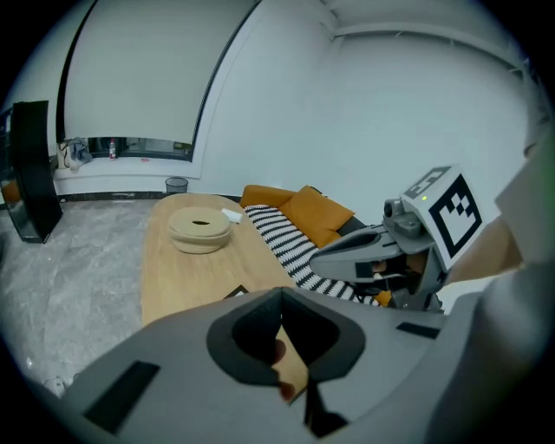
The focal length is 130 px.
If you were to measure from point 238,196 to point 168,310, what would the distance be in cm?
152.1

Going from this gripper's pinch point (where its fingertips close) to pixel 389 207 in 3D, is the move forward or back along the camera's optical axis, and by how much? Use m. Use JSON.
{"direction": "forward", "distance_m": 0.019}

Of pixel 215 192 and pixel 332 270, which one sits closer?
pixel 332 270

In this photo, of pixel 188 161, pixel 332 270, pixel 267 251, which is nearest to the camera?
pixel 332 270

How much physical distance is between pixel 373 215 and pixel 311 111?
4.295ft

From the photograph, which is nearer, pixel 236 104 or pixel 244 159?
pixel 236 104

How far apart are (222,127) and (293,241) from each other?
4.160ft

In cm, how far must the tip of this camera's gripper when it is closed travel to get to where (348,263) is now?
6.5

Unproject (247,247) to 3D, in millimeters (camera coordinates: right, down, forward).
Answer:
(-130, 109, 553)

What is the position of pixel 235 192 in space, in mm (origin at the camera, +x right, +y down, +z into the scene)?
(-533, -372, 1588)

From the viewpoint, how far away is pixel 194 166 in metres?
1.176

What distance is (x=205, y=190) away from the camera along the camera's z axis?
4.552 feet

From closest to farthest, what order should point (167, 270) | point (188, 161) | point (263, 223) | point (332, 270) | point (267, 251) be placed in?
point (332, 270), point (167, 270), point (267, 251), point (263, 223), point (188, 161)

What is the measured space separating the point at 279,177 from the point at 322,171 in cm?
67.2

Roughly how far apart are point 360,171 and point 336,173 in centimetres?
21.5

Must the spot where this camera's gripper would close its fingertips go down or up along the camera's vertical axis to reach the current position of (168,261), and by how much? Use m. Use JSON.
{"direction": "down", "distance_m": 0.075}

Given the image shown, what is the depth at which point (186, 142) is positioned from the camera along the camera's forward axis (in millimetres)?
1064

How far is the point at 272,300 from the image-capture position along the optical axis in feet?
0.294

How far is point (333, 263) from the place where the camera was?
5.22 inches

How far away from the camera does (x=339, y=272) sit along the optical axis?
0.422ft

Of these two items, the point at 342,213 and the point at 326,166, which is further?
the point at 326,166

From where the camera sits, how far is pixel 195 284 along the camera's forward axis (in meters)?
0.337

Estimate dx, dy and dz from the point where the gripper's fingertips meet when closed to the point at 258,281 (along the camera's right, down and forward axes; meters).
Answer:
(-0.075, 0.156, 0.330)

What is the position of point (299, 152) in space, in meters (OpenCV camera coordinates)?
(0.254, -0.818, 1.407)

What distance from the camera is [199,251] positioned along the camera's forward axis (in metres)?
0.419

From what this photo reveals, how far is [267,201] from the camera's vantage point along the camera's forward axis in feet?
3.457

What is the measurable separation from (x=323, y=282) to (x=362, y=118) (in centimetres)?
135.1
